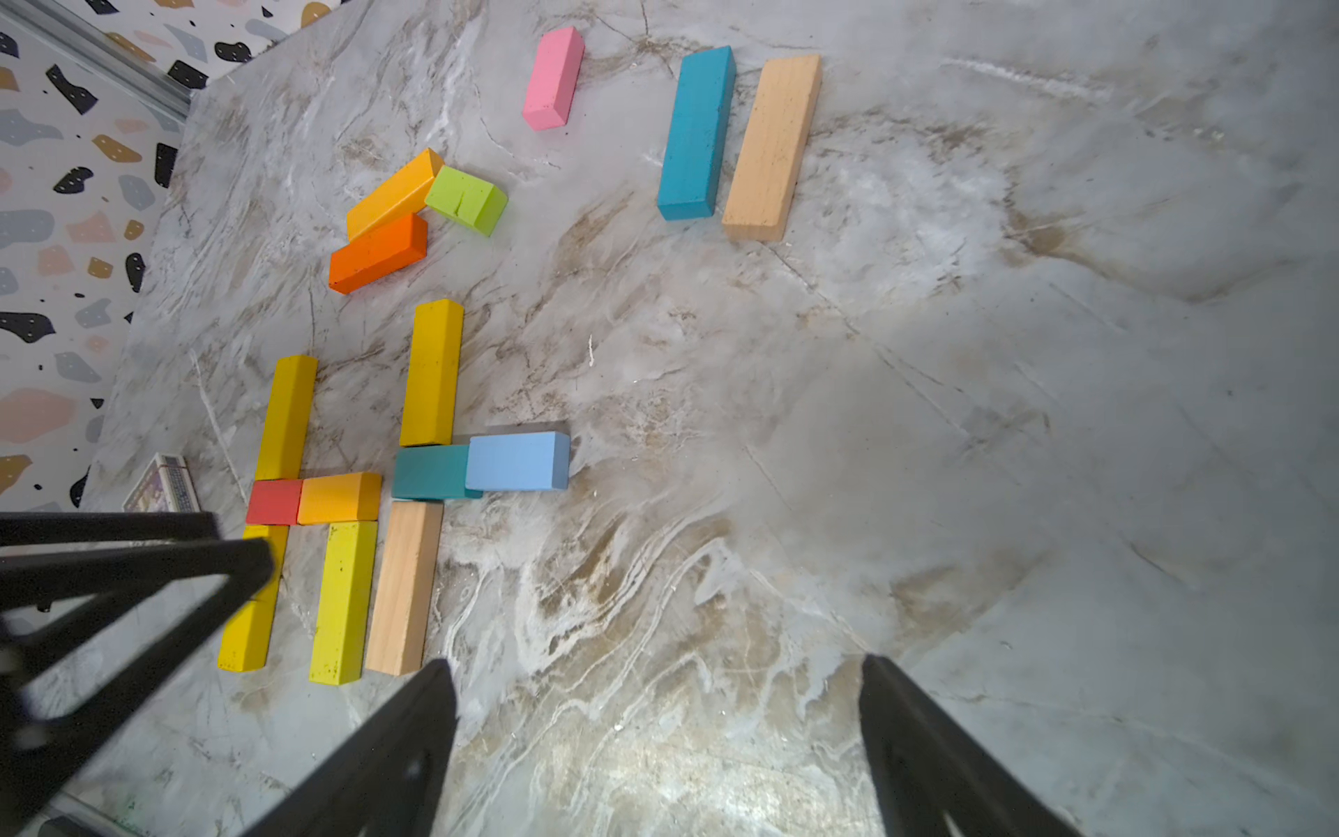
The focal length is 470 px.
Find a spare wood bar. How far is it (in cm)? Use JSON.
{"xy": [771, 148], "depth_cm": 23.9}
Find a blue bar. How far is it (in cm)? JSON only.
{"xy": [696, 133], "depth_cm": 25.9}
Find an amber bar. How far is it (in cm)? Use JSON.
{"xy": [395, 192], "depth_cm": 35.5}
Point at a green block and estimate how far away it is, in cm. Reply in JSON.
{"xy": [467, 199], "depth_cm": 32.0}
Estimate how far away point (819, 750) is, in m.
0.188
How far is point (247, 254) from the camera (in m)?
0.457
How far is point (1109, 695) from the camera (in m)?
0.158
